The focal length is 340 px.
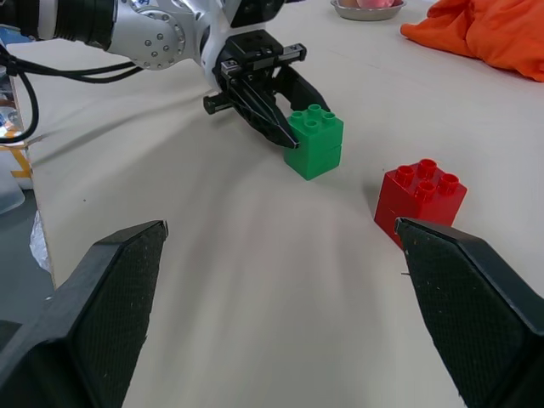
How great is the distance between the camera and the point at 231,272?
188 millimetres

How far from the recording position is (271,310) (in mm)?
168

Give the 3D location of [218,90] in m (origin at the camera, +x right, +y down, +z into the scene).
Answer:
(-0.042, -0.098, 0.292)

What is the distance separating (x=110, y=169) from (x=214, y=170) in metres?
0.088

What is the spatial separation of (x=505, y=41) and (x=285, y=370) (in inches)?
17.72

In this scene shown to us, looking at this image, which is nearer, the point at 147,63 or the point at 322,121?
the point at 322,121

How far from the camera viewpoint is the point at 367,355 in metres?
0.147

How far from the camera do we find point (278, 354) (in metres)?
0.151

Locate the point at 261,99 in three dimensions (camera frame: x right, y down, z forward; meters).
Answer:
(-0.004, -0.078, 0.254)

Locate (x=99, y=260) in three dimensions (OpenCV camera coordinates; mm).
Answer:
(-35, 12, 70)

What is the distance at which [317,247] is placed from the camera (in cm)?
19.9

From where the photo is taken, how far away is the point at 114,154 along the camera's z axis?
29.2 centimetres

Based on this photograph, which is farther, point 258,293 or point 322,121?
point 322,121

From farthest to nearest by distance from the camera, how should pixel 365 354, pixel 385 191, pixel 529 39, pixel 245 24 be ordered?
pixel 529 39, pixel 245 24, pixel 385 191, pixel 365 354

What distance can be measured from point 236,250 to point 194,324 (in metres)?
0.051

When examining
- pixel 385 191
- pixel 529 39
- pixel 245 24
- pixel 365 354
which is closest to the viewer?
pixel 365 354

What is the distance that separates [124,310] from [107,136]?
0.287m

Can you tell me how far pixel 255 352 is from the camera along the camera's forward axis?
0.152m

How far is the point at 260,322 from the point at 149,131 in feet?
0.749

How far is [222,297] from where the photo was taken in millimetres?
176

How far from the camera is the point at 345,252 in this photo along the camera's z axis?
0.638 feet

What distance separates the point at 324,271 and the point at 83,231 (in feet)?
0.517
